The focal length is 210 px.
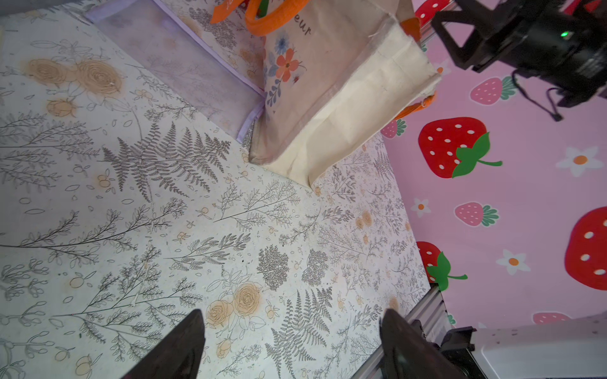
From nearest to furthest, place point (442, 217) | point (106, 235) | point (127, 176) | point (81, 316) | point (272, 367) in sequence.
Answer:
point (81, 316), point (106, 235), point (127, 176), point (272, 367), point (442, 217)

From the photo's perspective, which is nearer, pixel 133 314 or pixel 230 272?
pixel 133 314

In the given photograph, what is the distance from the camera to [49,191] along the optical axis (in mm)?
203

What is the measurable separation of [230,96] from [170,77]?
89mm

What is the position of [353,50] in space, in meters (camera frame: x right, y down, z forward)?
(0.063, -0.150, 0.233)

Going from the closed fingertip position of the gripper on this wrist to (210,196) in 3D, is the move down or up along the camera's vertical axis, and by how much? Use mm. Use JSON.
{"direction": "up", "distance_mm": 50}

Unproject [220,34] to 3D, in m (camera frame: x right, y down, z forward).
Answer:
(-0.140, -0.281, 0.394)

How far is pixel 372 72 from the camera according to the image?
245 millimetres

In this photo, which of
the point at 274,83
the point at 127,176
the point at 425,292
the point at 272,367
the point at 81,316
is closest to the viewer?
the point at 81,316

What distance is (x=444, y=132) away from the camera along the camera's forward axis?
63.9 cm

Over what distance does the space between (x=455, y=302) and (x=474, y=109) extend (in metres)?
0.53

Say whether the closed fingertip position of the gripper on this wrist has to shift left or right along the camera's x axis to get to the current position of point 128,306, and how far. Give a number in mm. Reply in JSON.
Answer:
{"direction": "left", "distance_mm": 170}

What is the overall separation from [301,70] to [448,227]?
0.63 meters

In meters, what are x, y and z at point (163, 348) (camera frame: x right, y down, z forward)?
(-0.044, 0.047, 0.070)

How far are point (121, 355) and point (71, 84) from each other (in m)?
0.27

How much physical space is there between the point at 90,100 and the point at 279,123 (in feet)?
0.74

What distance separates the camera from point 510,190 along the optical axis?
0.55m

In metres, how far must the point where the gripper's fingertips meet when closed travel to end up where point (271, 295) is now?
0.24

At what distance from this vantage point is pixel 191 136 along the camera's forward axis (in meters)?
0.30

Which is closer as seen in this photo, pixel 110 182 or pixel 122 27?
pixel 110 182

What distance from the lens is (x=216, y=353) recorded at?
0.25m

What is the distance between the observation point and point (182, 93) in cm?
31.5

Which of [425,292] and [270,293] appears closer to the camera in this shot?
[270,293]

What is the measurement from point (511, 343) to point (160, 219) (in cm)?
55.8

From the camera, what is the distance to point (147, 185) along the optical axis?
0.25m

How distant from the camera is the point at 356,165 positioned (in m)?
0.57

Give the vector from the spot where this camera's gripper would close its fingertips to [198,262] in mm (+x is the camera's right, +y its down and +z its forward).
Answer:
(-122, 27, 170)
